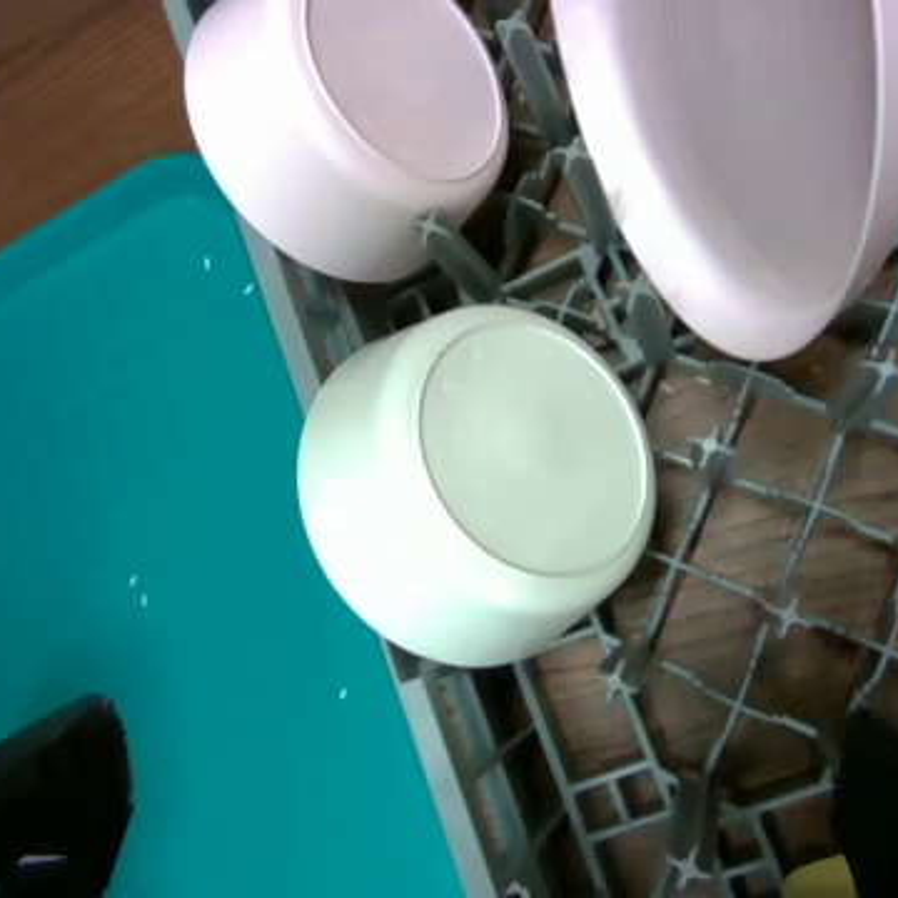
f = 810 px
How far does the hand need to go straight ahead to be even with the white bowl at x=475, y=487? Round it.
Answer: 13 centimeters
